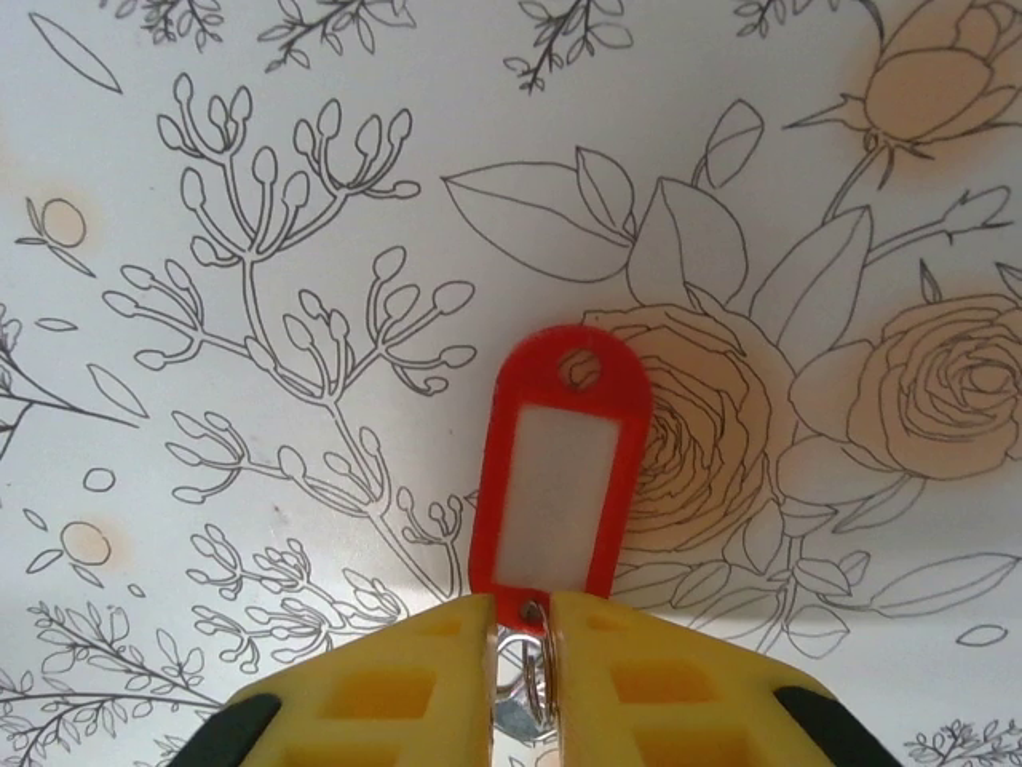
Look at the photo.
0.01 m: is the red-tagged key at (566, 440) wider than that?
Answer:
Yes
dist the printed rose at (722, 427) to the red-tagged key at (566, 440)? Tell me briefly.
Answer:
Around 0.022 m.
